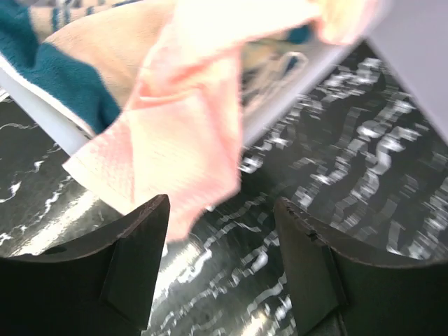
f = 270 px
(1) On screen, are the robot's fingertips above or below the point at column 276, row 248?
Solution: Above
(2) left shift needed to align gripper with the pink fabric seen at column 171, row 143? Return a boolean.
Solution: True
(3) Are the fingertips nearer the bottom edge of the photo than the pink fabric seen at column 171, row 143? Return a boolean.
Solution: True
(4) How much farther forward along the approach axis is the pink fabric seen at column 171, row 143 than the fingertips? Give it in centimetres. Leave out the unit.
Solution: 7.3
